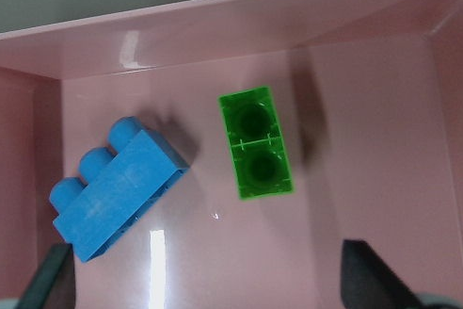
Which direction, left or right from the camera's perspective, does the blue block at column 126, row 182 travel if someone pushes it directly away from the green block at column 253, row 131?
left
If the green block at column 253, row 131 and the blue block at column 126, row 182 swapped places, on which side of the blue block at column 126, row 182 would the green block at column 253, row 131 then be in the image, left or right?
left
